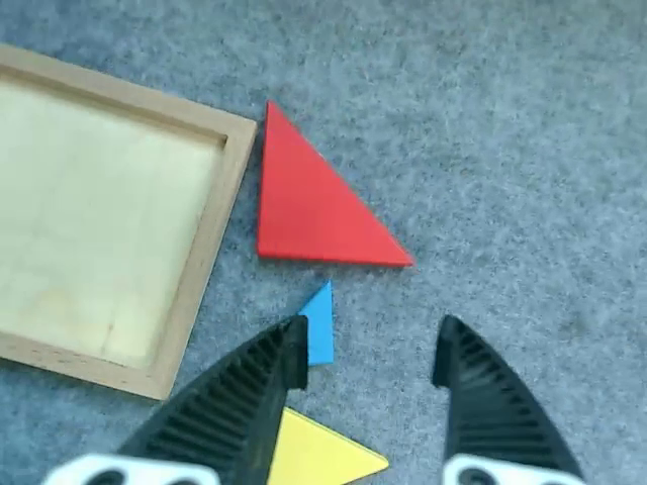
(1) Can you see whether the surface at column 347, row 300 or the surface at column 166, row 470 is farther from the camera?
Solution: The surface at column 347, row 300
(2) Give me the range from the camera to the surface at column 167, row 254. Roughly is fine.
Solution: 188 mm
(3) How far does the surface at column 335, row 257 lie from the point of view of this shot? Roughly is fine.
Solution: 192 mm
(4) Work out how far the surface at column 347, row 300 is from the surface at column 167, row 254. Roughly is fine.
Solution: 78 mm
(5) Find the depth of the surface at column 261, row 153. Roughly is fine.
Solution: 203 mm
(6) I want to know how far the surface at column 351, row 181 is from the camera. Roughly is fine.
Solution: 206 mm
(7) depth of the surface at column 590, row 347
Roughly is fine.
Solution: 211 mm
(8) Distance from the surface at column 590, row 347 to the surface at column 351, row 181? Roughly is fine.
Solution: 134 mm
